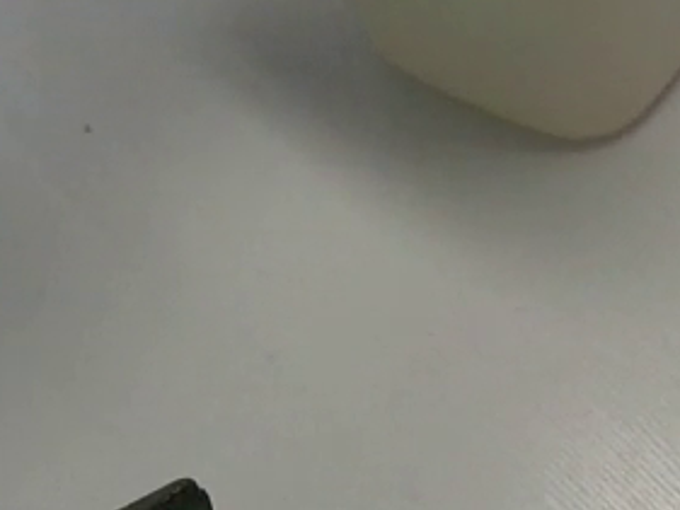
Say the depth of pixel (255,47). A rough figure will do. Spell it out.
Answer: Twenty-three inches
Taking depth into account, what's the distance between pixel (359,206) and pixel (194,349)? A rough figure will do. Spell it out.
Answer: Four inches
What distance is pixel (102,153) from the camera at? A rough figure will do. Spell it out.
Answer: Twenty-three inches
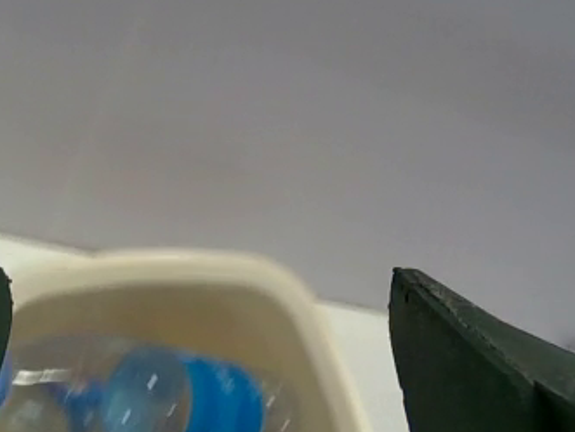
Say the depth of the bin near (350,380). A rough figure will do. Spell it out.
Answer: Fifteen inches
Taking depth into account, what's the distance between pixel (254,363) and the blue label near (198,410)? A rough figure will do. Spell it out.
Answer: Four inches
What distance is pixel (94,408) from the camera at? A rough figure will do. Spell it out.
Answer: Thirteen inches
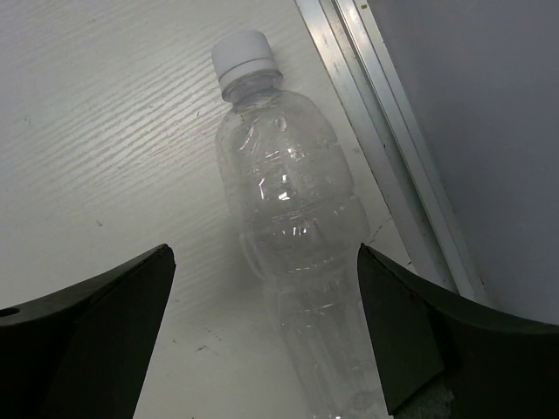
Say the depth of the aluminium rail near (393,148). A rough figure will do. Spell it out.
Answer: Eight inches
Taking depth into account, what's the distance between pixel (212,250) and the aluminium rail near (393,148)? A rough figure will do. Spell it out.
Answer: Five inches
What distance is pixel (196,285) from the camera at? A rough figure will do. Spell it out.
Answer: Eight inches
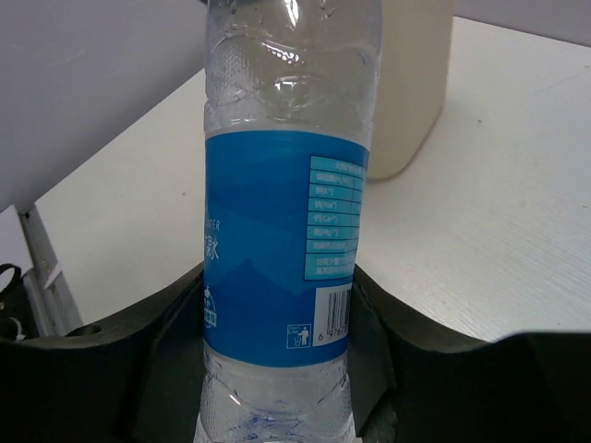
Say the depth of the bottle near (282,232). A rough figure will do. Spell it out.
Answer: Four inches
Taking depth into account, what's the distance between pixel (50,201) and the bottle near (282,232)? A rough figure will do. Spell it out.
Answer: Twenty-seven inches
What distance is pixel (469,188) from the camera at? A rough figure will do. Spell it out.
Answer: Sixteen inches
